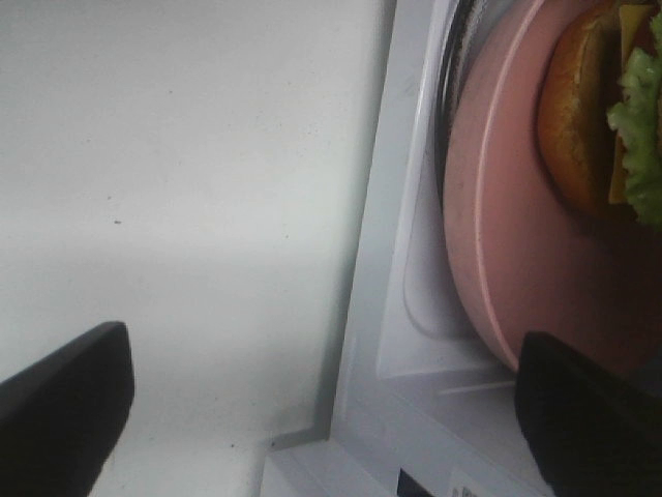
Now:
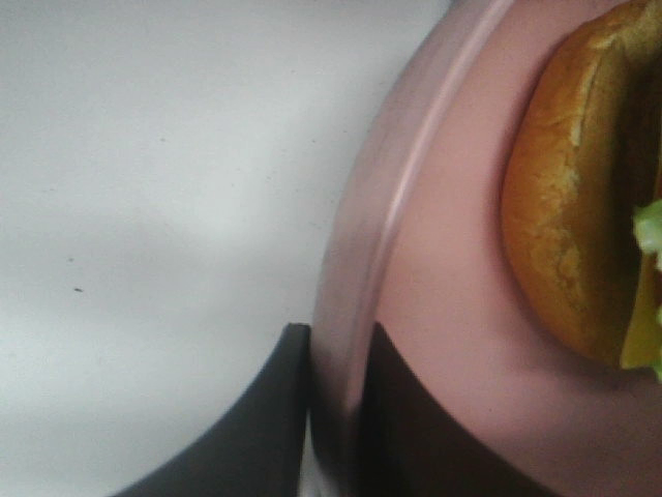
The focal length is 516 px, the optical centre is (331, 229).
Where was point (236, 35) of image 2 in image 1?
[228, 23]
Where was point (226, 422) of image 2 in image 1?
on the gripper
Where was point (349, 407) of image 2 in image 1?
moved
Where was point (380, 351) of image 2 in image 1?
on the gripper
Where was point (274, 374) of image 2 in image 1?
on the gripper
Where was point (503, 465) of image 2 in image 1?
on the gripper
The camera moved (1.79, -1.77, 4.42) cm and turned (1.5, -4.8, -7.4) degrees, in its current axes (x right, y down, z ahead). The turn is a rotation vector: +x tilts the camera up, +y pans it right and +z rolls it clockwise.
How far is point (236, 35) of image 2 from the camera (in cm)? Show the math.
Same point in image 1: (228, 23)
Lens distortion: small
Without the rotation = (228, 23) rotated by (-1.5, 4.8, 7.4) degrees = (299, 32)
Shift in x = 299 - 236 = 63 px
Pixels from centre = 299 - 331 = -32 px
Depth = (focal length * move right - pixels from centre * move ahead) / shift = (516 * 1.79 - (-32) * 4.42) / 63 = (923.64 - (-141.44)) / 63 = 1065.08 / 63 = 16.9 cm
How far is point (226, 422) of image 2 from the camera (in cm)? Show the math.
Same point in image 1: it moves with the camera, so can't triangulate
Estimated depth: about 7.7 cm
